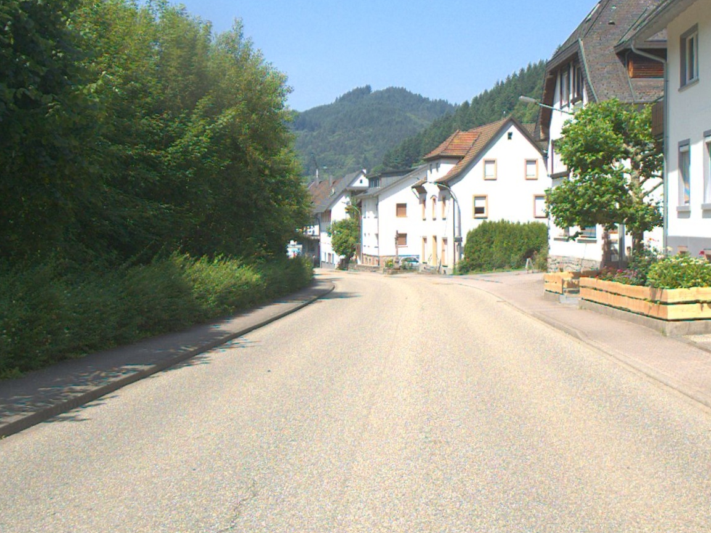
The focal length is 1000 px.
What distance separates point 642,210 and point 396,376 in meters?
20.2

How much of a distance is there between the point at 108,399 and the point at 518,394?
505cm

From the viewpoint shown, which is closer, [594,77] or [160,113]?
[160,113]

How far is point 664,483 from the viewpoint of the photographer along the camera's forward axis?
695 centimetres

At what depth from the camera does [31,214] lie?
19868 mm

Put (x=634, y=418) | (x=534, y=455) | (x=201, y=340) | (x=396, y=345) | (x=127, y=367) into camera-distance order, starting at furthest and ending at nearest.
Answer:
(x=201, y=340) → (x=396, y=345) → (x=127, y=367) → (x=634, y=418) → (x=534, y=455)

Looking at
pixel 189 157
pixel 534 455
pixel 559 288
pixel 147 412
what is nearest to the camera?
pixel 534 455

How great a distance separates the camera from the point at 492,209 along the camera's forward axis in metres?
78.9

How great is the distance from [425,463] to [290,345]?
36.8 feet

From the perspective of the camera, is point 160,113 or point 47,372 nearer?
point 47,372

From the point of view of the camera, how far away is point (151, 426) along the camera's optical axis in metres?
9.98

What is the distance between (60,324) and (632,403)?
323 inches

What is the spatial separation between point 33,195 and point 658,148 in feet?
72.7

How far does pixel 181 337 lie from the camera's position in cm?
2040

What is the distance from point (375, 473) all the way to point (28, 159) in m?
11.8

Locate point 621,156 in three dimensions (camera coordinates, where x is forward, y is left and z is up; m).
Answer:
(34.47, -9.25, 3.64)

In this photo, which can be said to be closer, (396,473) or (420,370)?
(396,473)

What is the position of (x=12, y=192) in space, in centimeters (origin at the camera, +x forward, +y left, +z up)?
(1768, 607, 125)

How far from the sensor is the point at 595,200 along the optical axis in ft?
103

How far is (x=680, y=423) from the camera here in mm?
9597

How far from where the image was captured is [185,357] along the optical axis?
16.8m

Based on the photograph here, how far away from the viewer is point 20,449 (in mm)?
9182

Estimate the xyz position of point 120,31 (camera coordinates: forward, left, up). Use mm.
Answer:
(27961, 6598, 6294)
